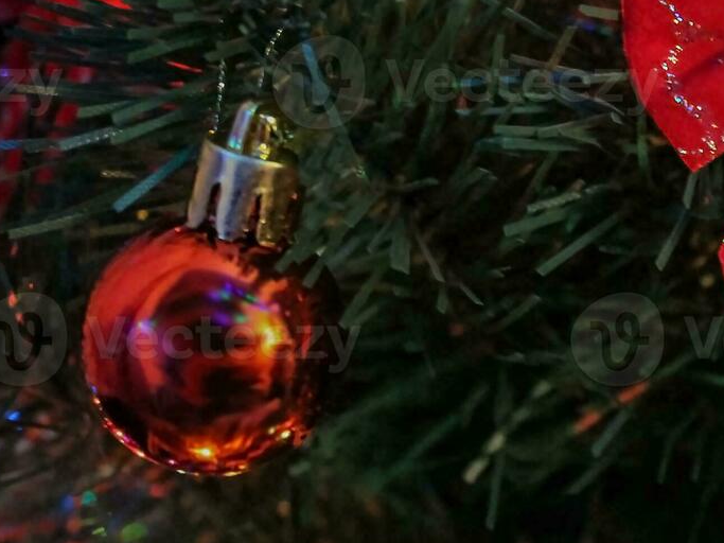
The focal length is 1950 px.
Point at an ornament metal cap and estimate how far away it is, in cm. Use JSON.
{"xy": [247, 179], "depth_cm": 23.2}
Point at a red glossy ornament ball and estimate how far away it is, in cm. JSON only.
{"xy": [207, 352], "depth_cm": 23.2}
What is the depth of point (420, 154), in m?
0.25
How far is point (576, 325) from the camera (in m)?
0.26
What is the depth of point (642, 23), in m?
0.23
